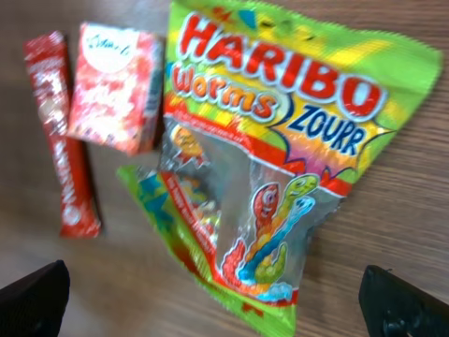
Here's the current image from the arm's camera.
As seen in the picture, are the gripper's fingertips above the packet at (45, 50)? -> no
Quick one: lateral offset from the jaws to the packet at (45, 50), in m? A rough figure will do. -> 0.13m to the left
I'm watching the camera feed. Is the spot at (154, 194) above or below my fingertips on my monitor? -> above
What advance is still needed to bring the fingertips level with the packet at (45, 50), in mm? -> 167mm
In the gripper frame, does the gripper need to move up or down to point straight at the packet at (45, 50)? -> up
